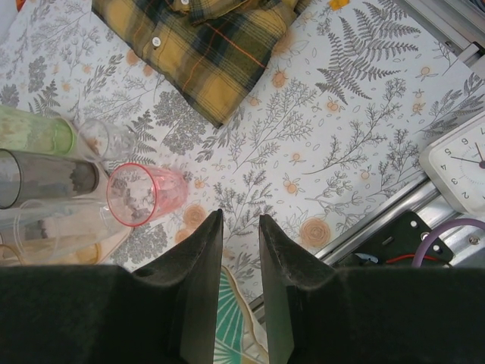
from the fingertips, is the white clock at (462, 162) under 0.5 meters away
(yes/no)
yes
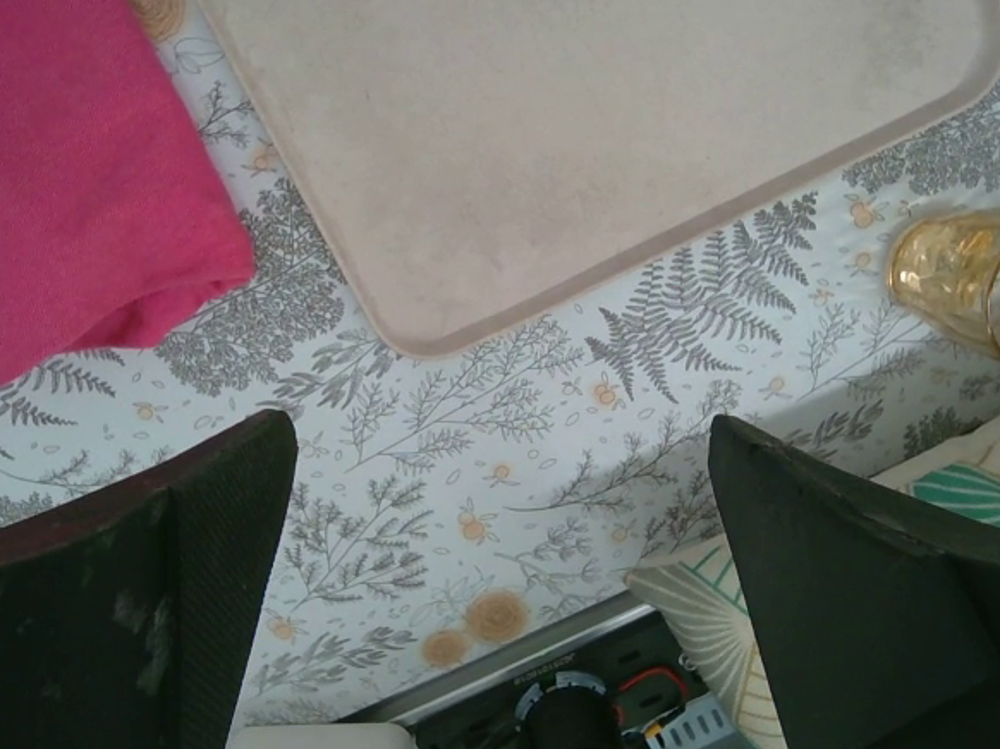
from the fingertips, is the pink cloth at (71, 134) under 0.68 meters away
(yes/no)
yes
